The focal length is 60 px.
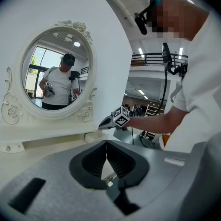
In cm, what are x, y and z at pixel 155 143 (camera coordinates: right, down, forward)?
(167.2, 117.2, 200.5)

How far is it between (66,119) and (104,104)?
0.43 m

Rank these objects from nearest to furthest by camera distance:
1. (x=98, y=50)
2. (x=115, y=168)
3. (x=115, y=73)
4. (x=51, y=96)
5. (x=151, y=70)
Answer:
(x=115, y=168), (x=51, y=96), (x=98, y=50), (x=115, y=73), (x=151, y=70)

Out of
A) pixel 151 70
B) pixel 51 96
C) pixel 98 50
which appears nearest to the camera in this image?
pixel 51 96

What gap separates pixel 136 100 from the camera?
559.4cm

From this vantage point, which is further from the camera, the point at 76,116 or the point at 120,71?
the point at 120,71

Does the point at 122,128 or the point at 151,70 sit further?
the point at 151,70

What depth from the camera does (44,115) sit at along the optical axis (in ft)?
0.93

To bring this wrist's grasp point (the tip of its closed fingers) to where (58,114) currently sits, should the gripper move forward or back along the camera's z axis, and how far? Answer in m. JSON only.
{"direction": "forward", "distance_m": 0.234}

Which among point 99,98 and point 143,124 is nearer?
point 143,124

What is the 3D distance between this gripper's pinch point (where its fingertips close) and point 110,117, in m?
0.31

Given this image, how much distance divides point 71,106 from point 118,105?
2.363ft

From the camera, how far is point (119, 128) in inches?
14.75

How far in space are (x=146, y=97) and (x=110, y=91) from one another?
215.06 inches

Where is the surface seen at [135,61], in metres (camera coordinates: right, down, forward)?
(1.434, -2.655, 2.981)

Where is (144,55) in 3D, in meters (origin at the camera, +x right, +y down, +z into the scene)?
(1.869, -2.854, 2.630)

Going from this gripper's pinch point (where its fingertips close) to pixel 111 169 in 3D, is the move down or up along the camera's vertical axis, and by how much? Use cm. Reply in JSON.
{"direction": "down", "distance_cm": 27.5}

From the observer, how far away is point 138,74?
2.77 meters

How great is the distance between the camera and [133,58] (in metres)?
3.03

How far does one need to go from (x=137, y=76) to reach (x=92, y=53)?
314.2 cm

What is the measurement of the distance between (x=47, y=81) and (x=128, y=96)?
5859 millimetres

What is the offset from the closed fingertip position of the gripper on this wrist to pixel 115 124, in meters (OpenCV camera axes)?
(0.035, 0.029, 0.250)

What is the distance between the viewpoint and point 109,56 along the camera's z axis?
57.4 cm

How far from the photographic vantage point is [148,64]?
9.018 feet

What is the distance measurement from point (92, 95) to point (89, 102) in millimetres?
64

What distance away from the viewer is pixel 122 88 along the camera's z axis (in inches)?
38.26

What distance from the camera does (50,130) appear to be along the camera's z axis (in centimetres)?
28.8
